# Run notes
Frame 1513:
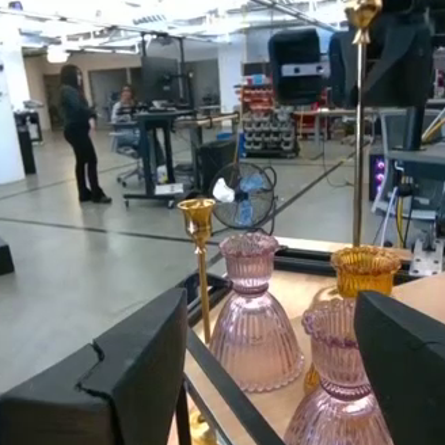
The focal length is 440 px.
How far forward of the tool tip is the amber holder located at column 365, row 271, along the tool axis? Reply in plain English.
Approximately 12 centimetres.
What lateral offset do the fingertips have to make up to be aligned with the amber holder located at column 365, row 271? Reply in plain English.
6 centimetres to the right.
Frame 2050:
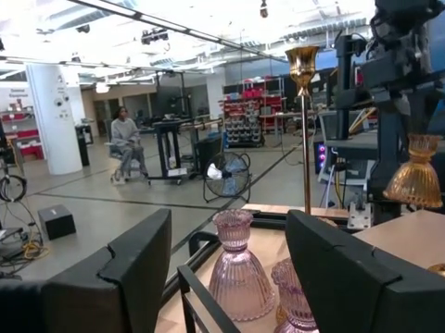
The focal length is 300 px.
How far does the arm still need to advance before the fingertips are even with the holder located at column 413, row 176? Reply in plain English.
25 centimetres or so.
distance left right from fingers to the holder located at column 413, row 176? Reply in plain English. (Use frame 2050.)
About 25 centimetres to the right.
